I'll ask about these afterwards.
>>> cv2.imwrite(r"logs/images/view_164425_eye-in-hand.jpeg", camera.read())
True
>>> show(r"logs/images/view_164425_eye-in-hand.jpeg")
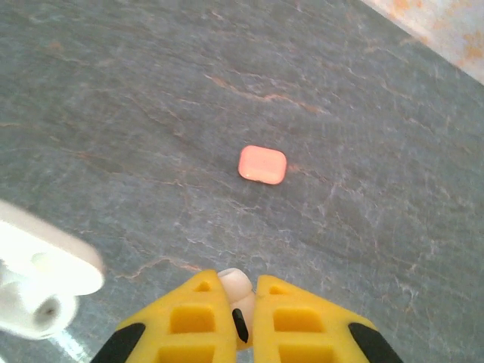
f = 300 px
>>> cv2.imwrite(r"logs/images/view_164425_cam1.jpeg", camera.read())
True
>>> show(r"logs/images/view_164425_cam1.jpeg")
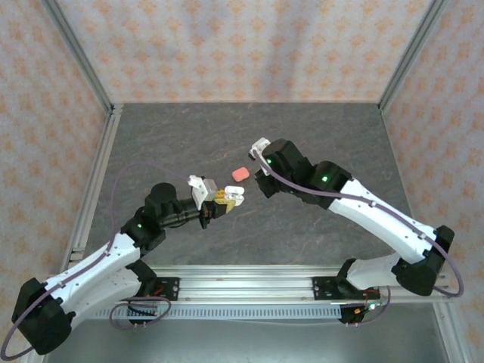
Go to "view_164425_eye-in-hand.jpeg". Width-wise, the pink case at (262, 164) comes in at 60 millimeters.
